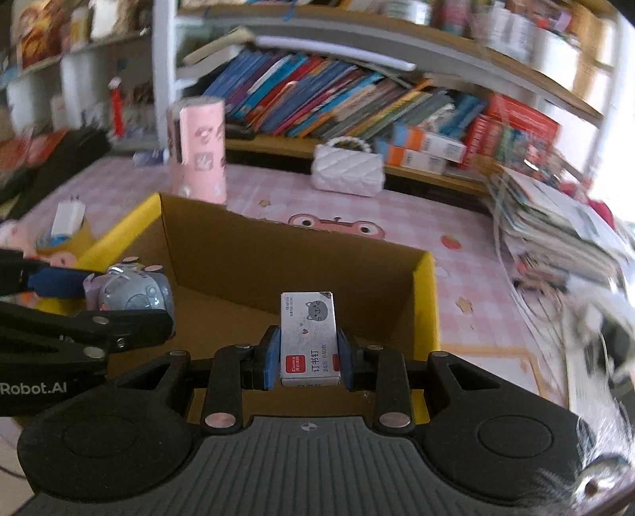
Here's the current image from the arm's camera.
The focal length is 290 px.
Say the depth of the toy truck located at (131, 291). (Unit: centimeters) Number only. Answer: 13.0
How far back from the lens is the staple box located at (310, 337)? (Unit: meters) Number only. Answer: 0.133
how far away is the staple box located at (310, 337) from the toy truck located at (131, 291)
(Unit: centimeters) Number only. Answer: 9.1
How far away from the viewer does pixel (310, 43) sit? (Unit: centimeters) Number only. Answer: 44.1
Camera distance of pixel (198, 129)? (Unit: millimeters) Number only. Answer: 339
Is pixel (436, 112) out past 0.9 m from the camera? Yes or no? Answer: No
